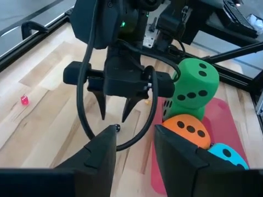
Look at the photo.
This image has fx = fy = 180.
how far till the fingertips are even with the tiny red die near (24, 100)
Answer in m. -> around 0.273 m
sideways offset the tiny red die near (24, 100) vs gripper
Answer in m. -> left by 0.224 m
